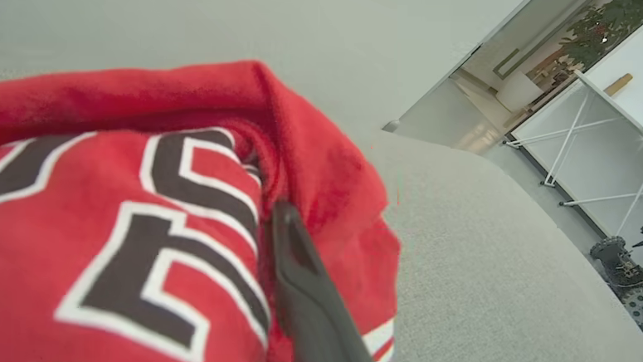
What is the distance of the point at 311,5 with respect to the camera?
641 mm

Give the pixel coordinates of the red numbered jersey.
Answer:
(38,256)

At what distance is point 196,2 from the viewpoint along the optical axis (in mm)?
529

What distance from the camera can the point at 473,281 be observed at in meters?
0.415

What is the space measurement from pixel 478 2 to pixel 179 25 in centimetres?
60.4

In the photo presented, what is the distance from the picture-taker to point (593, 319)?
557 mm

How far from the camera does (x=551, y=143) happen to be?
3.350m

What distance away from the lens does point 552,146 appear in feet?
10.969

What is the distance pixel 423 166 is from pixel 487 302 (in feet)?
0.650

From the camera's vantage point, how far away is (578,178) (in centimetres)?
322.9

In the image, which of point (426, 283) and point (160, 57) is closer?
point (426, 283)

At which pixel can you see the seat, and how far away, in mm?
(521, 314), 431 mm

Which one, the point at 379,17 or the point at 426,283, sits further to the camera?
the point at 379,17

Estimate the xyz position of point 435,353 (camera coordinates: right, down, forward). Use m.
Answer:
(0.076, 0.117, 0.297)

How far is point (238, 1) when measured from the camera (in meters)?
0.563

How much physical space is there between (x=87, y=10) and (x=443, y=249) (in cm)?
49.1

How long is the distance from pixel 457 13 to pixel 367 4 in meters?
0.244

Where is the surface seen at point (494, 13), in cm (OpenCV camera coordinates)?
(35.2, -34.9, 92.5)

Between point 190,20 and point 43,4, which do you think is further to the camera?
point 190,20
